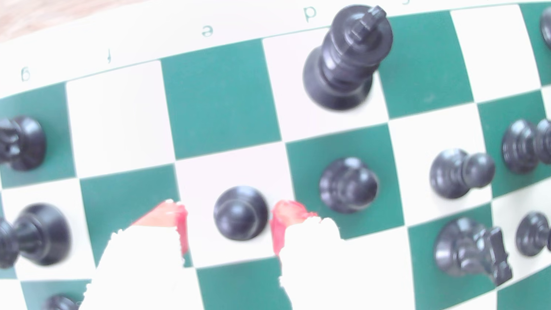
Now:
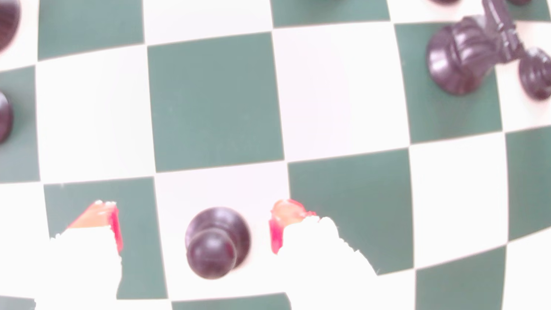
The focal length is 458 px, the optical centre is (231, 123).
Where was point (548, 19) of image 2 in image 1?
[550, 174]
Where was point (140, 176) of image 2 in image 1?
out of view
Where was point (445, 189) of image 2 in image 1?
out of view
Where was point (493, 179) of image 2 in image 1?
out of view
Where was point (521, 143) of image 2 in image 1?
[507, 294]
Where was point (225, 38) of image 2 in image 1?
[261, 259]
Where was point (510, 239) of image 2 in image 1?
out of view
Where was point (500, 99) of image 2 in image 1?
hidden
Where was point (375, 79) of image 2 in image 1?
[387, 277]
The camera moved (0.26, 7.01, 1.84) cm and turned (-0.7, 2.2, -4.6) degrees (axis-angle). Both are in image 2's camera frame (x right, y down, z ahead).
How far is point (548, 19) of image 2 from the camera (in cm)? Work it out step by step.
Match in image 1: (550, 174)
Lens distortion: too large to triangulate
Depth by eye ≈ 12.8 cm
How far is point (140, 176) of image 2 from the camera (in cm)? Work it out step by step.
Match in image 1: out of view, so can't triangulate
Depth by eye ≈ 12.9 cm
